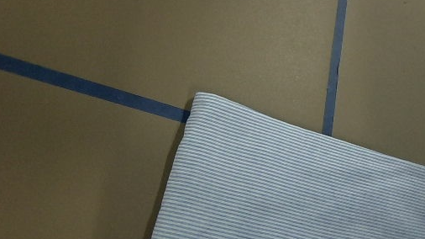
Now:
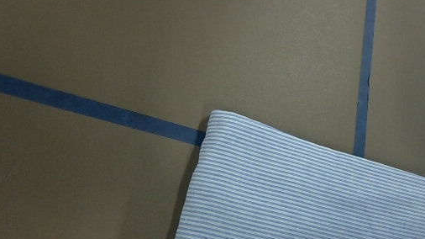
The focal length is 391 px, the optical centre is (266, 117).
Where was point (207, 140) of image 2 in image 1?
[191, 118]
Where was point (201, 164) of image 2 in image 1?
[185, 137]
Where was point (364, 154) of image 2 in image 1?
[331, 133]
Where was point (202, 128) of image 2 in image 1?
[188, 108]
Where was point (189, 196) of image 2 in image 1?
[175, 164]
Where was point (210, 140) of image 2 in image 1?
[194, 117]
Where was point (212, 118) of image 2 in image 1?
[196, 99]
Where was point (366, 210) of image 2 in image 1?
[331, 181]
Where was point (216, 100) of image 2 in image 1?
[200, 84]
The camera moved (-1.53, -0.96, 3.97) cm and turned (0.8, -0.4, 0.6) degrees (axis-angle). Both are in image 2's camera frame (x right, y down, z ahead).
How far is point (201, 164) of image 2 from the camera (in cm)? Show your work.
In image 1: (185, 137)
Lens distortion: small
With the camera's turn undone = (185, 137) rotated by (-0.8, 0.4, -0.6) degrees = (188, 143)
Shift in y = 143 − 164 = -21 px
Pixels from centre = 143 − 117 = 26 px
Depth = (focal length × move down − pixels from centre × move ahead) ÷ shift = (391 × (-0.96) − 26 × 3.97) ÷ (-21) = (-375.36 − 103.22) ÷ (-21) = -478.58 ÷ (-21) = 22.8 cm
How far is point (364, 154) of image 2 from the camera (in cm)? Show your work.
In image 1: (331, 133)
Lens distortion: small
With the camera's turn undone = (331, 133) rotated by (-0.8, 0.4, -0.6) degrees = (334, 138)
Shift in x = 334 − 364 = -30 px
Pixels from centre = 334 − 266 = 68 px
Depth = (focal length × move right − pixels from centre × move ahead) ÷ shift = (391 × (-1.53) − 68 × 3.97) ÷ (-30) = (-598.23 − 269.96) ÷ (-30) = -868.19 ÷ (-30) = 28.9 cm
